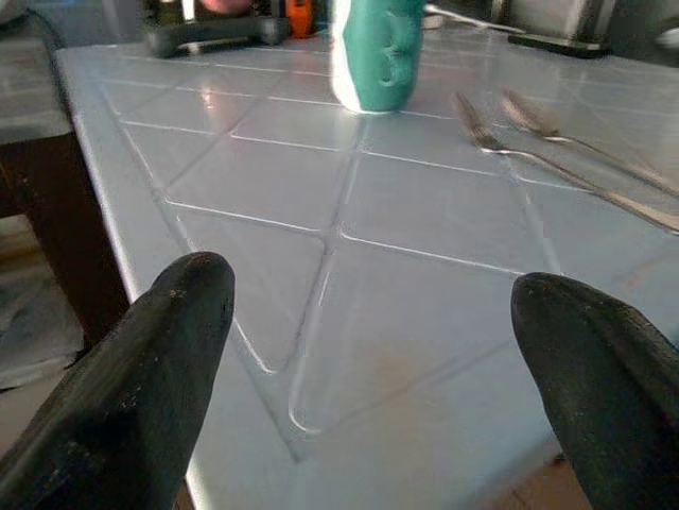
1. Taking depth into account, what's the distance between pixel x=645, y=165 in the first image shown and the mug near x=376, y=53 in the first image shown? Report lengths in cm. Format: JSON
{"estimate_cm": 21.4}
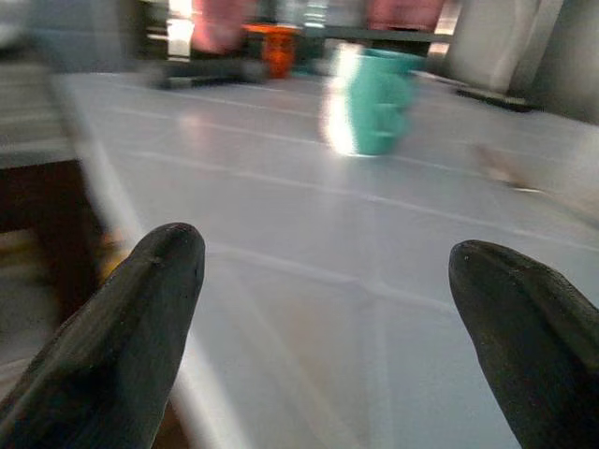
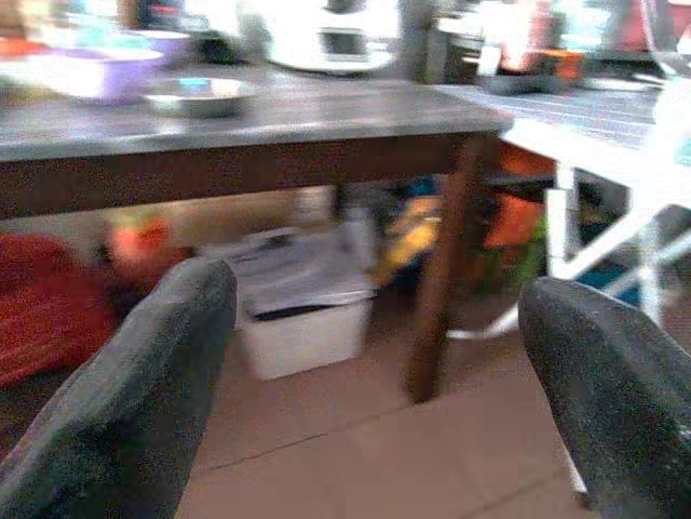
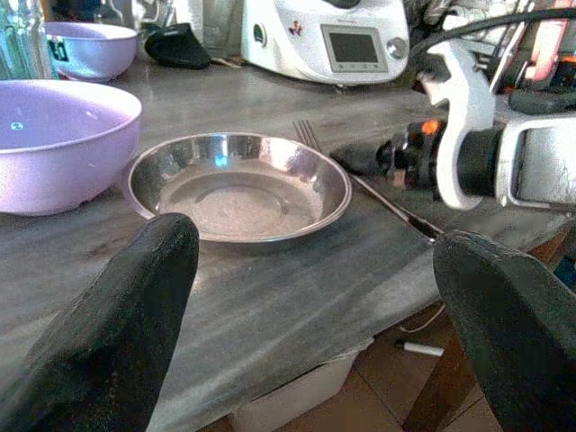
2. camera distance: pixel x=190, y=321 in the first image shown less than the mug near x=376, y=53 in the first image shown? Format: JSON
{"estimate": true}
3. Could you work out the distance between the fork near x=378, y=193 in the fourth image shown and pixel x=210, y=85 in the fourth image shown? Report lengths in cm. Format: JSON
{"estimate_cm": 36.2}
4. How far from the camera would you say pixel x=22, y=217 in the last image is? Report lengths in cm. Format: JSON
{"estimate_cm": 24.3}
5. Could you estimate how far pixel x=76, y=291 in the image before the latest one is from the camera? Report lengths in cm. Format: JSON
{"estimate_cm": 79.1}
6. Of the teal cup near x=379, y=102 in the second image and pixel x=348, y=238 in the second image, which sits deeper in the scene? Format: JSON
{"estimate": "teal cup near x=379, y=102 in the second image"}
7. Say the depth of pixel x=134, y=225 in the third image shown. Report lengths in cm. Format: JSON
{"estimate_cm": 114.6}
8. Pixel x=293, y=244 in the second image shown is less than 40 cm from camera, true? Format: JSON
{"estimate": true}
